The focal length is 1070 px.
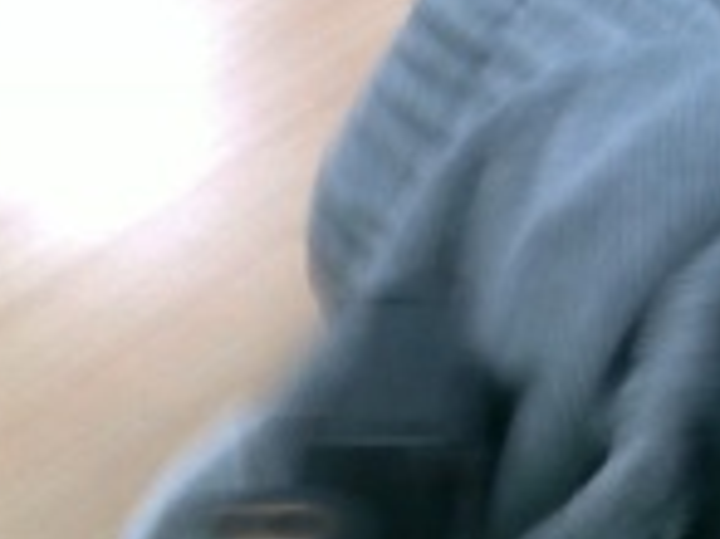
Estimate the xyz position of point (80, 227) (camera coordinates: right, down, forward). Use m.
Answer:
(-0.075, -0.010, 0.303)

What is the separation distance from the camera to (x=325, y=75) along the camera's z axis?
0.33m

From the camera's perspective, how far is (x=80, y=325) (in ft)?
0.93

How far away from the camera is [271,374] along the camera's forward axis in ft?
0.86

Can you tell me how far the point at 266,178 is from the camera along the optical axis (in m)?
0.30

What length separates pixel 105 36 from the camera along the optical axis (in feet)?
1.16

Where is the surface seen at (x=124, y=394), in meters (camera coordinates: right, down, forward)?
(-0.056, 0.031, 0.266)

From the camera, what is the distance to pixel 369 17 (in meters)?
0.34

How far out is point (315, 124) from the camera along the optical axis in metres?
0.32

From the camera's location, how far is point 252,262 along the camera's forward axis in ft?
0.94

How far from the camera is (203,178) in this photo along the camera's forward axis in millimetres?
308
